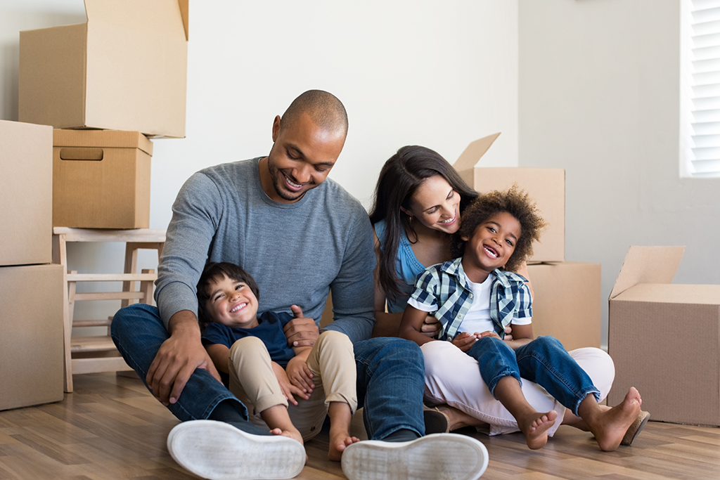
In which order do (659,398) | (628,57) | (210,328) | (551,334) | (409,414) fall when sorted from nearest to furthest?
(409,414) → (210,328) → (659,398) → (551,334) → (628,57)

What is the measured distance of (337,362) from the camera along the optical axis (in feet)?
3.86

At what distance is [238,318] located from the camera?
1.35 m

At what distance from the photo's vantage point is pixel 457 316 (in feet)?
4.96

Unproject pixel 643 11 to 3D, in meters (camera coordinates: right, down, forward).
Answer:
(1.11, -0.90, 2.61)

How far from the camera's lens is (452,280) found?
155 cm

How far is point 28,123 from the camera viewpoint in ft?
5.71

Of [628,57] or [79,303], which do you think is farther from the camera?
[628,57]

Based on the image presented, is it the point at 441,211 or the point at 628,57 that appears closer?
the point at 441,211

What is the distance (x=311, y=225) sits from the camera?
147cm

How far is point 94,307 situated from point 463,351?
1.35 m

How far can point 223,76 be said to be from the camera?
2.39 metres

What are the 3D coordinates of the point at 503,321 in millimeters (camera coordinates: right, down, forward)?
(324, 185, 1508)

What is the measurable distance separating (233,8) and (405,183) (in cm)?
118

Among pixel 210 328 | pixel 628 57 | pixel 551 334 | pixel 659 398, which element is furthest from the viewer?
pixel 628 57

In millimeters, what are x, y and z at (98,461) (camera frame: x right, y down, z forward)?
(-457, 387, 1165)

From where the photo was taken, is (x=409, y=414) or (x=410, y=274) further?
(x=410, y=274)

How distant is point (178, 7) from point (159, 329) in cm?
122

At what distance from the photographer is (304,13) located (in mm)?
2568

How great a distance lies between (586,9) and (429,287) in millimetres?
1847

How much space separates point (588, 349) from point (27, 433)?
3.92 feet

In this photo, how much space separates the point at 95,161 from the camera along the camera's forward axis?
1908 mm

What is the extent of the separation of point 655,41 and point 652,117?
0.96 ft
